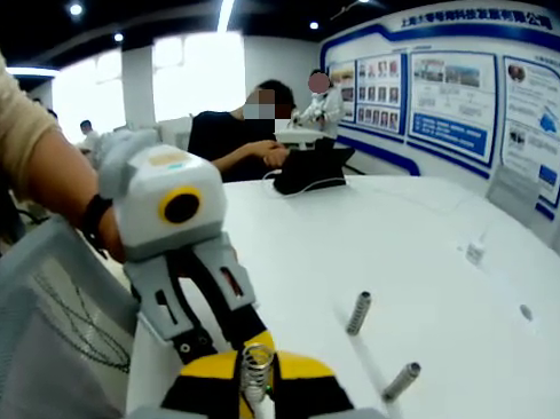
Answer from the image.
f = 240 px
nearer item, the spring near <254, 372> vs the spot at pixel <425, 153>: The spring near <254, 372>
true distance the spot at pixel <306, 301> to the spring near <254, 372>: 19.2 cm
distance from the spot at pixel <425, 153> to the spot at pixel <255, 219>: 259.8 cm
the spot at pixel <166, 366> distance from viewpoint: 18.6 cm
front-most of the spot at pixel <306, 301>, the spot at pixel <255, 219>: The spot at pixel <306, 301>
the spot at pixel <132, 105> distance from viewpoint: 367.7 cm
